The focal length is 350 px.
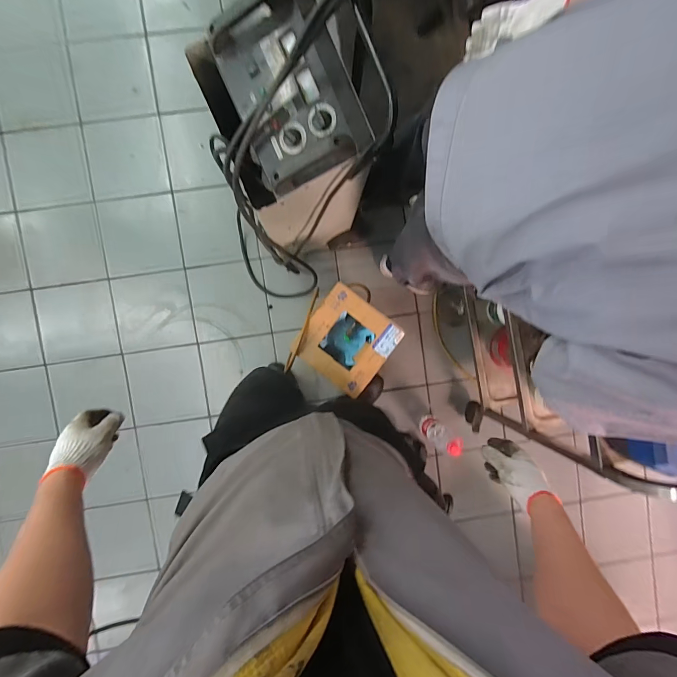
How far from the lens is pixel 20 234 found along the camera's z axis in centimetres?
134.9

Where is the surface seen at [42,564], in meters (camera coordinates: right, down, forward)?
(-0.317, 0.242, 0.373)

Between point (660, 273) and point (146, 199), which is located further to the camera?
point (146, 199)

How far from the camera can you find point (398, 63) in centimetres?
153.7

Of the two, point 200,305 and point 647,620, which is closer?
point 200,305

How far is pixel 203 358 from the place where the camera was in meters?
1.42

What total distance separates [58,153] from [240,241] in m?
0.76

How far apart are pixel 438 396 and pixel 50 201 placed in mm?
1742

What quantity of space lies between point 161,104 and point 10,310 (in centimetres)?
102.2

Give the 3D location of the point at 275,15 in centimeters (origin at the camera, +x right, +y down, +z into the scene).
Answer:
(-12.6, -64.7, 69.8)

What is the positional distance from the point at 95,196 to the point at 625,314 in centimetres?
170.1

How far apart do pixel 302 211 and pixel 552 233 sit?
66.9cm

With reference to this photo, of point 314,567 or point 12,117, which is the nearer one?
point 314,567

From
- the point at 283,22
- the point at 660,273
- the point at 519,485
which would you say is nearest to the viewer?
the point at 660,273

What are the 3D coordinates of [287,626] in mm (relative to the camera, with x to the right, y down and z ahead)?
(-26, 149, 180)

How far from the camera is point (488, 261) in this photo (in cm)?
52.0

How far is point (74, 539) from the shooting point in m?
0.42

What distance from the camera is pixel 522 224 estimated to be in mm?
451

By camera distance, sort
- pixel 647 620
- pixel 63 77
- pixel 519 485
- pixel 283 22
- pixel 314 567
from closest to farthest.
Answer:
pixel 314 567
pixel 519 485
pixel 283 22
pixel 63 77
pixel 647 620

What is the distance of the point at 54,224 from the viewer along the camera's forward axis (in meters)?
1.36

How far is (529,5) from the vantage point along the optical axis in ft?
1.80

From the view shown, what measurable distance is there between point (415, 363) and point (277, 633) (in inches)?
53.74

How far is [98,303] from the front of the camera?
1.37m
